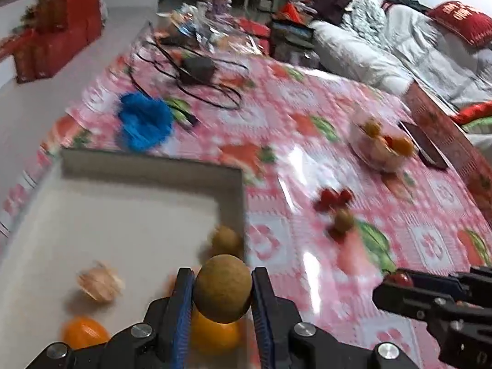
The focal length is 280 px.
**Does nudging the round brown-green fruit located at (221, 293) on its right side, as the camera sees it, move it farther or closer, relative to the blue glove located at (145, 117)?**
closer

**In a NumPy image array indexed as img[row, col] with row 0 at the top, is the row index of the blue glove smaller than that of the round brown-green fruit located at (221, 293)?**
yes

**An instruction says 'move ___ from the round brown-green fruit located at (221, 293) to reach the blue glove' in the camera's view. Which word would make it wrong, left or right?**
right

**If paint floods the photo upward from the bottom, does the blue glove stay clear of it longer than the round brown-green fruit located at (221, 293)?**
yes

